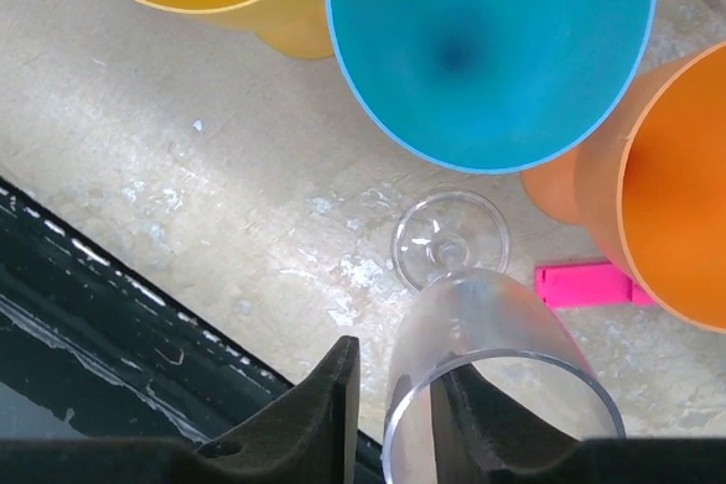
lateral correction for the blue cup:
right
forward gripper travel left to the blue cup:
102 millimetres
